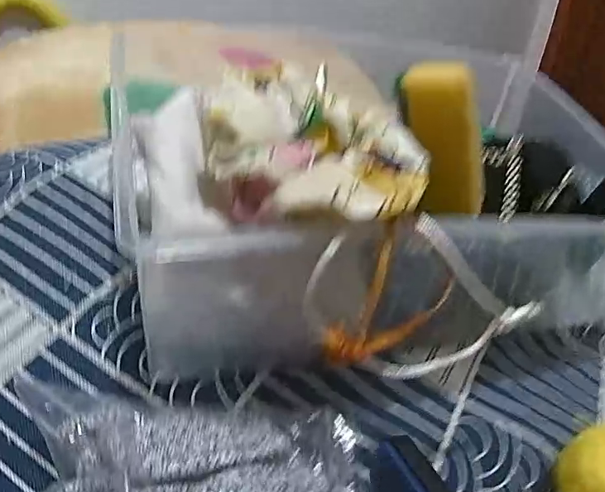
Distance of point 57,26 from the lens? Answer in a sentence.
I'd estimate 127.6 centimeters.
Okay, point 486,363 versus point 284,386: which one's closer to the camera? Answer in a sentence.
Point 284,386 is the nearer one.
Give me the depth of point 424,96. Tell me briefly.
Looks like 19.2 centimeters.
